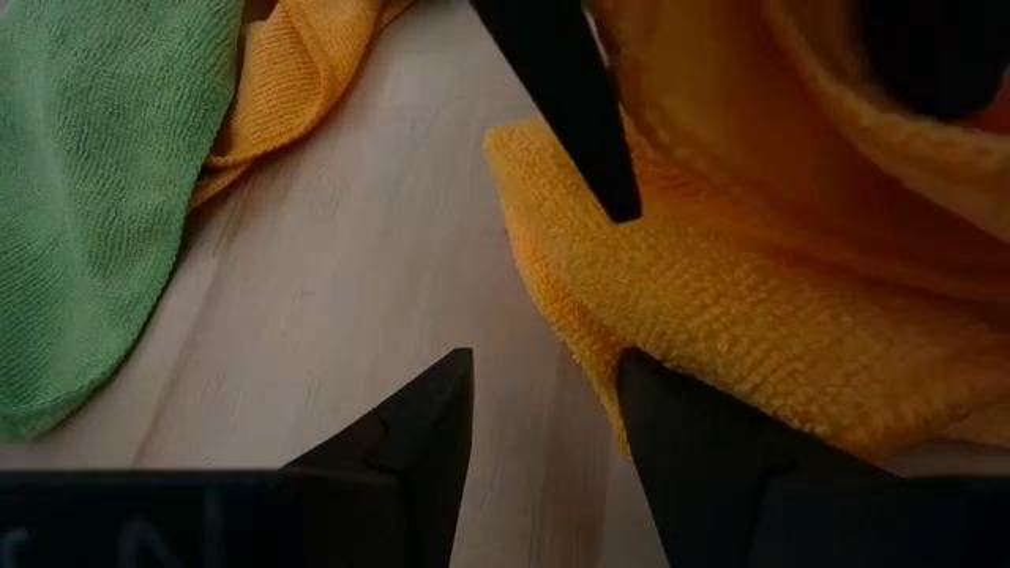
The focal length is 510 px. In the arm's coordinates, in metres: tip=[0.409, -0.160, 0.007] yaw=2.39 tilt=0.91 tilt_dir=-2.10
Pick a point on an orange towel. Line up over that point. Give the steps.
Orange towel: pixel (306, 44)
Spot straight below the gripper: (564, 390)
Offset right in the picture ≈ -0.083 m
Offset up in the picture ≈ 0.132 m
Picture right, in the arm's axes = (cos(yaw), sin(yaw)) = (cos(2.39), sin(2.39)) = (-0.731, 0.683)
Picture up, in the arm's axes = (-sin(yaw), cos(yaw)) = (-0.683, -0.731)
Move = offset right · picture right + offset up · picture up = -0.083 · (-0.731, 0.683) + 0.132 · (-0.683, -0.731) = (-0.029, -0.153) m
Goal = tip + move = (0.409, -0.160) + (-0.029, -0.153) = (0.380, -0.313) m
Distance to move = √((-0.029)² + (-0.153)²) = 0.156 m
Lined up to begin with (within 0.02 m)? 0.156 ≥ 0.02, so no
